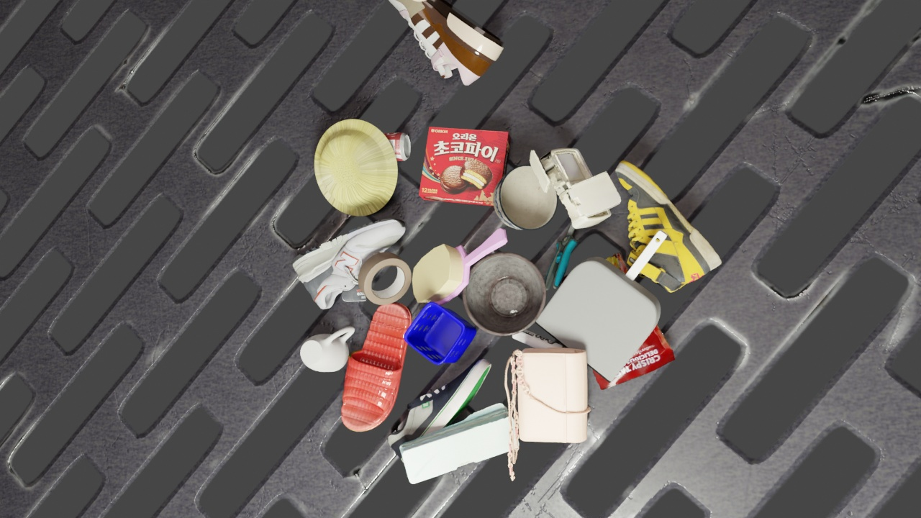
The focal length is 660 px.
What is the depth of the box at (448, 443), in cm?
111.4
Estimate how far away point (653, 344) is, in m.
1.094
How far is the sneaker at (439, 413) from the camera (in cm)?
116.4
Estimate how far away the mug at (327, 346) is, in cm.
121.9
